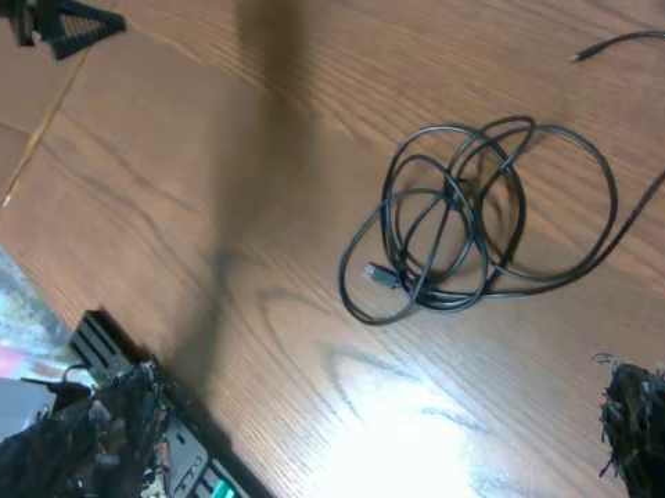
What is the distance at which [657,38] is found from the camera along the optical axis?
381mm

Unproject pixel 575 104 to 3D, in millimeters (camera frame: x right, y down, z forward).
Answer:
(231, -138, 406)

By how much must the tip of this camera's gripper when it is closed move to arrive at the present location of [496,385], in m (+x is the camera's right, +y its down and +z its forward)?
(0.142, 0.090, 0.303)

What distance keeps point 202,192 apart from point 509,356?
0.439m

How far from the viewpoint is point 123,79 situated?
757mm

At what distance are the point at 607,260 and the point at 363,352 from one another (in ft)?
0.812

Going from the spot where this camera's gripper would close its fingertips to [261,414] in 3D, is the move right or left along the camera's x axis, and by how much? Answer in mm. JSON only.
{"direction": "left", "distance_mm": 87}

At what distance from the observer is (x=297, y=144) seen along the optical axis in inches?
22.01

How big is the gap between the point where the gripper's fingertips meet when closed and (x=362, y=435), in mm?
390

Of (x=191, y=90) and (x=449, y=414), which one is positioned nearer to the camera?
(x=449, y=414)

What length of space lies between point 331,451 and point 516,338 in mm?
221

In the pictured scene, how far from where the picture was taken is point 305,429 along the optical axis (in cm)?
48.4

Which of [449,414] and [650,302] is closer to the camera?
[650,302]

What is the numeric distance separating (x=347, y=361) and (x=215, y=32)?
515 mm

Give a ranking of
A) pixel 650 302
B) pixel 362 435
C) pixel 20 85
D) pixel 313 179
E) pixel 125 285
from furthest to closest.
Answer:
pixel 20 85 > pixel 125 285 > pixel 313 179 > pixel 362 435 > pixel 650 302

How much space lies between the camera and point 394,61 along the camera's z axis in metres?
0.513

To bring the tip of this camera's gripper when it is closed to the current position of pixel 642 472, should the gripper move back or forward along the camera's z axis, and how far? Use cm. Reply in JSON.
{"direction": "back", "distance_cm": 1.7}

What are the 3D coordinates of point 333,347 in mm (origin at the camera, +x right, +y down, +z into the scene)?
(2, 106, 485)

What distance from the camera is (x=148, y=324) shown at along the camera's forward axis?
2.057 ft

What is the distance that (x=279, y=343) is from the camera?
0.520 m

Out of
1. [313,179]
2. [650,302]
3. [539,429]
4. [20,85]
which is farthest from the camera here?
[20,85]

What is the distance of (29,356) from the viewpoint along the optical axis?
910 millimetres

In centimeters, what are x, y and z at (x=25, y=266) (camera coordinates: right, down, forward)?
(-51.0, 2.9, 79.2)

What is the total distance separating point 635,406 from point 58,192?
0.880m

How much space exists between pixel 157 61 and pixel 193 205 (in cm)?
26.8

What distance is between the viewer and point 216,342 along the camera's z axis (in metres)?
0.565
